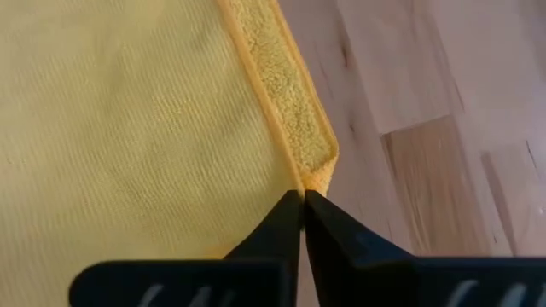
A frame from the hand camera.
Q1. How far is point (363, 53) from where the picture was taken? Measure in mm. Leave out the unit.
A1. 133

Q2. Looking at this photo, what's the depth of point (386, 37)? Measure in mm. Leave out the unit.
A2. 134

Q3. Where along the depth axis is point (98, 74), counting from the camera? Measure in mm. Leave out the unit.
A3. 125

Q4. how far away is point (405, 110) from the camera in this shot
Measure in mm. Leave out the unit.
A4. 132

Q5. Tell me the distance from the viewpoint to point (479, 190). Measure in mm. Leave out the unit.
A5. 130

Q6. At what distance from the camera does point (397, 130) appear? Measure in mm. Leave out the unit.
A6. 131

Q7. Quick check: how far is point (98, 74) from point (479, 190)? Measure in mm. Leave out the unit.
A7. 186

